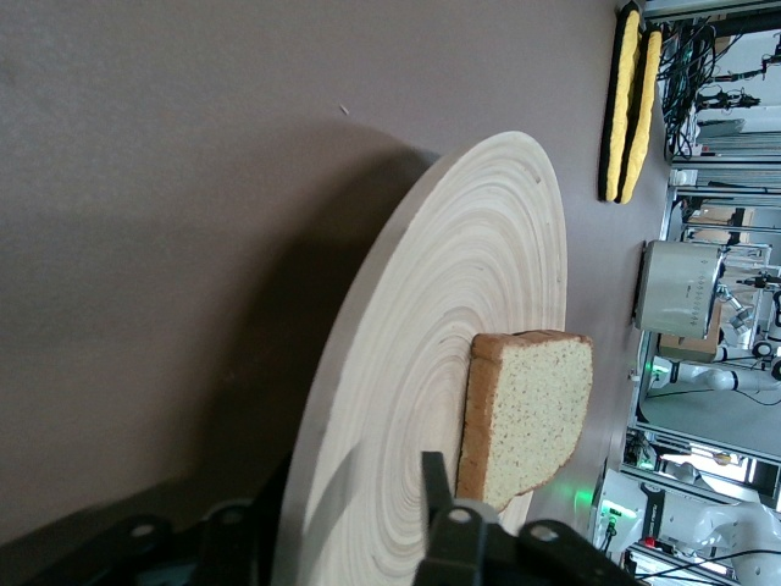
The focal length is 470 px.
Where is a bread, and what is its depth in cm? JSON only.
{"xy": [531, 409], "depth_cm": 30.1}
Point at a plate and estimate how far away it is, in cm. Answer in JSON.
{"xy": [415, 366], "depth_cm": 21.5}
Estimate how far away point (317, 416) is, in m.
0.11
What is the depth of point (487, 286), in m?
0.27
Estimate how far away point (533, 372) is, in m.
0.30
